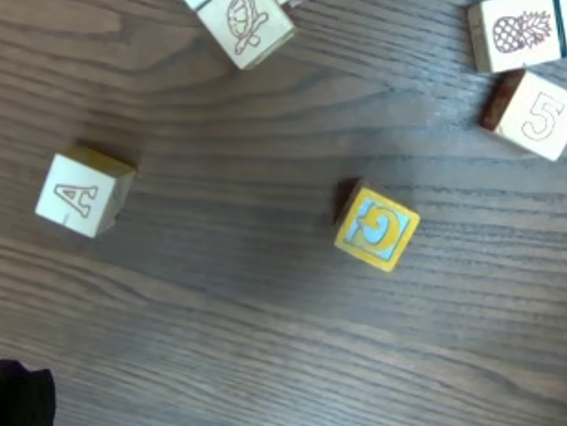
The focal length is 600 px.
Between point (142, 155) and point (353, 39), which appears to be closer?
point (353, 39)

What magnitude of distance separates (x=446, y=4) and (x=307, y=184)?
10.7cm

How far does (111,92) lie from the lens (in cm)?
29.3

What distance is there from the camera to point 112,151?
0.299 m

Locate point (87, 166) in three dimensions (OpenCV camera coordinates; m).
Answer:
(-0.087, -0.021, 0.272)

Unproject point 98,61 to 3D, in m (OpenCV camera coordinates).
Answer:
(-0.089, -0.073, 0.290)

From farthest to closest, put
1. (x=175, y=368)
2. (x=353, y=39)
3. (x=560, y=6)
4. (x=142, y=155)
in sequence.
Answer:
1. (x=175, y=368)
2. (x=142, y=155)
3. (x=353, y=39)
4. (x=560, y=6)

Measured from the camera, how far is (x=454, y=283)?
11.68 inches

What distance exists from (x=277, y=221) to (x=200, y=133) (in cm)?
5.7

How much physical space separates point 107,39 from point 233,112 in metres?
0.070

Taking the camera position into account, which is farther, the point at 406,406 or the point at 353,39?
the point at 406,406

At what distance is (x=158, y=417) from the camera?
329mm

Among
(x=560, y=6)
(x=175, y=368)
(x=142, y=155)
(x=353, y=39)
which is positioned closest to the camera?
(x=560, y=6)

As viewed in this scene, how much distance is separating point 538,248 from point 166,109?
0.196 m

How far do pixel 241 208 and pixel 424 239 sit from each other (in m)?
0.092

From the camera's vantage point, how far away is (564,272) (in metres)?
0.290

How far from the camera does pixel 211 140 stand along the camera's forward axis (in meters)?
0.293

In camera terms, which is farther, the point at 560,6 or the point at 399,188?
the point at 399,188

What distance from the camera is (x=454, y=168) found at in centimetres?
28.4

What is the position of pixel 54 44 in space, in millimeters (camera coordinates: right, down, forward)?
(-110, -81, 291)

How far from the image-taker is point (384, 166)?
288 mm

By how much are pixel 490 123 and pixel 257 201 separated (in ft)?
0.383

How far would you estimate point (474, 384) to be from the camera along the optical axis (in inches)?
12.10
